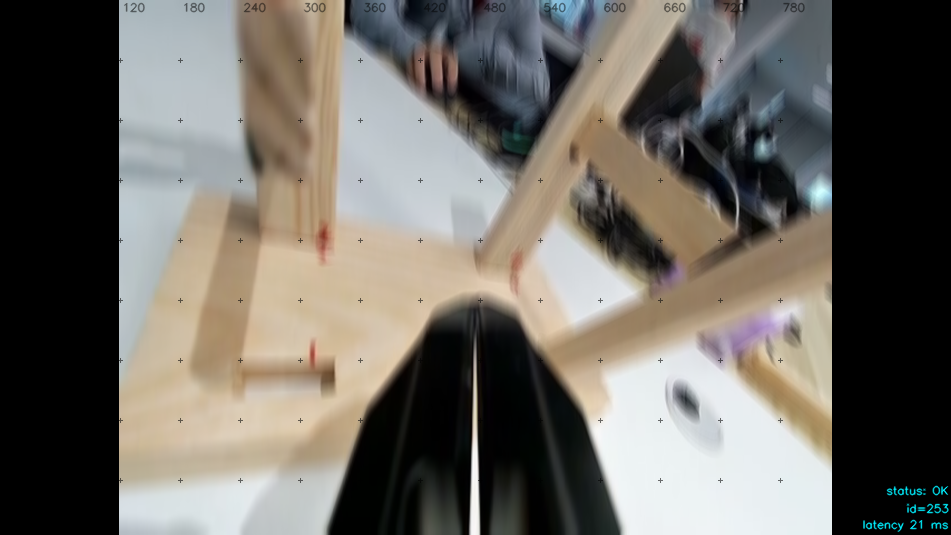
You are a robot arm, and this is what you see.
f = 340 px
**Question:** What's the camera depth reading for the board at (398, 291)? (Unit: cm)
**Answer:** around 18.2 centimeters

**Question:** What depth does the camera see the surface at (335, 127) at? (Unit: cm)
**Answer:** around 14.4 centimeters

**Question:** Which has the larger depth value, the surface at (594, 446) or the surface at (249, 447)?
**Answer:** the surface at (249, 447)

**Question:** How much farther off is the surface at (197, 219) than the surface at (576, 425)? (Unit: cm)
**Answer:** around 9.6 centimeters

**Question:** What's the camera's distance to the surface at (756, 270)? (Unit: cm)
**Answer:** around 10.5 centimeters

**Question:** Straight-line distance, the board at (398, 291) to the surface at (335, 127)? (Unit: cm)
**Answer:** around 8.2 centimeters

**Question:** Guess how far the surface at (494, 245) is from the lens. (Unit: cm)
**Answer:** around 22.2 centimeters

